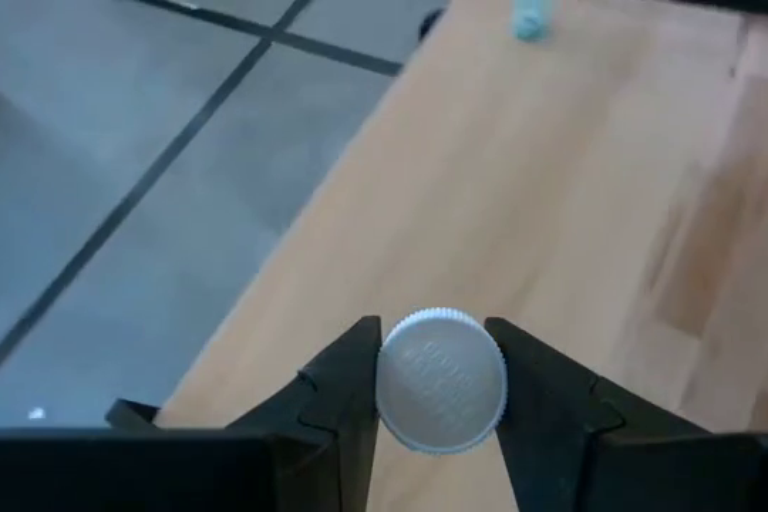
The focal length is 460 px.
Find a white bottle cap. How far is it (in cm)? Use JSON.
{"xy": [441, 367], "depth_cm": 8.8}
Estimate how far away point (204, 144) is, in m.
1.623
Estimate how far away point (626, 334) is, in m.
0.364
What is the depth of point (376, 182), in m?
0.292
